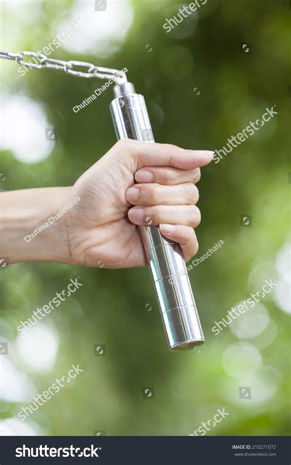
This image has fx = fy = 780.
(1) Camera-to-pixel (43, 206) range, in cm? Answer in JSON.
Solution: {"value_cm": 78.6}
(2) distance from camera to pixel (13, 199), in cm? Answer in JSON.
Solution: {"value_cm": 79.6}
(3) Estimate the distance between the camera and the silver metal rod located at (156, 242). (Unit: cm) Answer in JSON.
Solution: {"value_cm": 64.8}
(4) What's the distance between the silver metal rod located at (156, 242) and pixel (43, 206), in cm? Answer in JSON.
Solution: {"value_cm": 18.1}
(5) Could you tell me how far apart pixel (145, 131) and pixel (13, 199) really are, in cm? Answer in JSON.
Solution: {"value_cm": 19.9}
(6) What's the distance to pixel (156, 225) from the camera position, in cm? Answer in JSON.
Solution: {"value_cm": 66.5}
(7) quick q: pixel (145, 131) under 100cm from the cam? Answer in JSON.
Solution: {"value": true}
